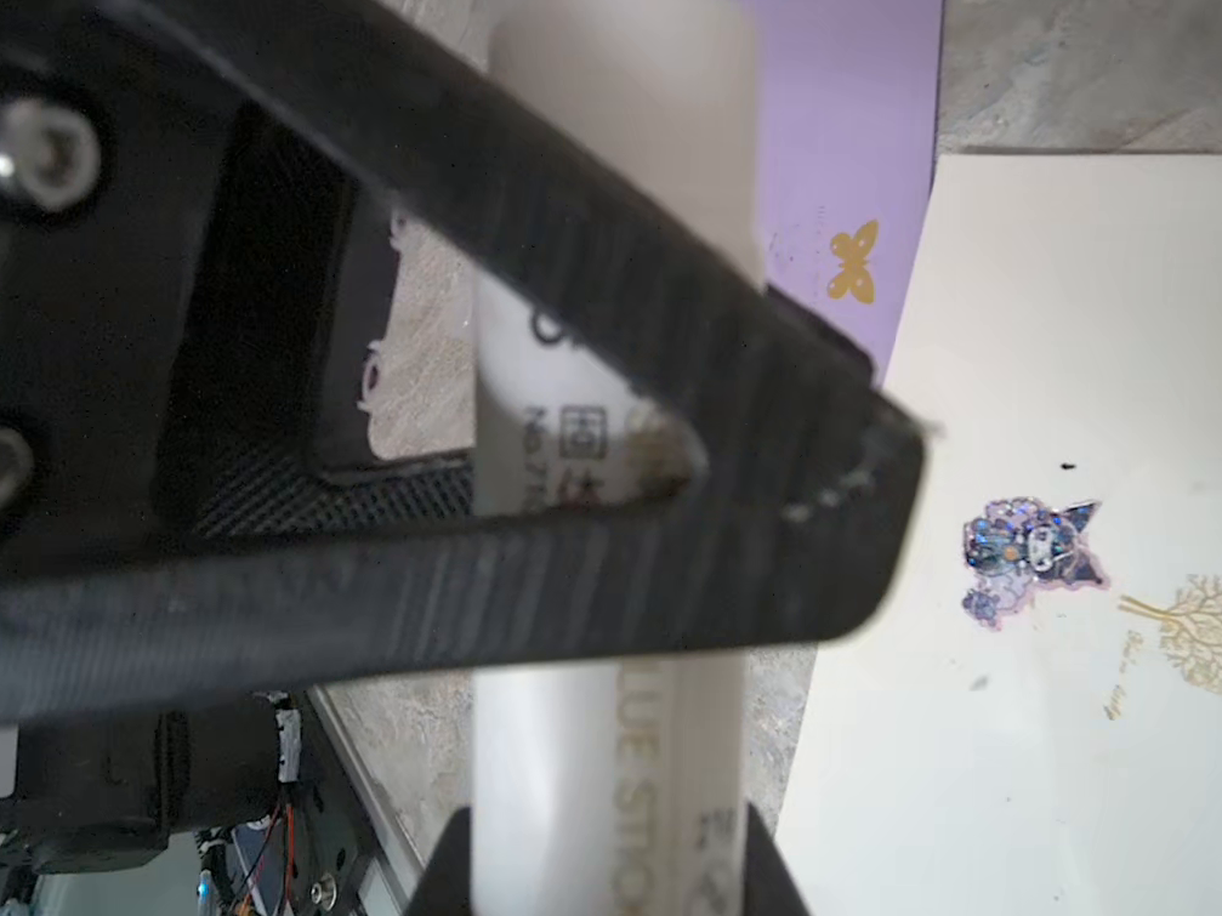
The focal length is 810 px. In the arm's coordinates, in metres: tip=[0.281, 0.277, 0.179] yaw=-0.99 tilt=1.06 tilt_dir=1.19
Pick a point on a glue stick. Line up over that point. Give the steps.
Glue stick: pixel (611, 775)
Going straight down, the gripper lands at: (1041, 762)
Error right in the picture ≈ 0.026 m (measured in the arm's xy plane; from this camera angle, the point appears left of the landing spot)
Error up in the picture ≈ 0.010 m
Picture right, in the arm's axes = (cos(yaw), sin(yaw)) = (cos(-0.99), sin(-0.99)) = (0.549, -0.836)
Picture up, in the arm's axes = (-sin(yaw), cos(yaw)) = (0.836, 0.549)
Move = error right × picture right + error up × picture up = 0.026 × (0.549, -0.836) + 0.010 × (0.836, 0.549) = (0.023, -0.016) m
Target = tip + move = (0.281, 0.277) + (0.023, -0.016) = (0.304, 0.261) m
Length of the move = √(0.023² + (-0.016)²) = 0.028 m
Lined up before moving (within 0.02 m)? 0.028 ≥ 0.02, so no
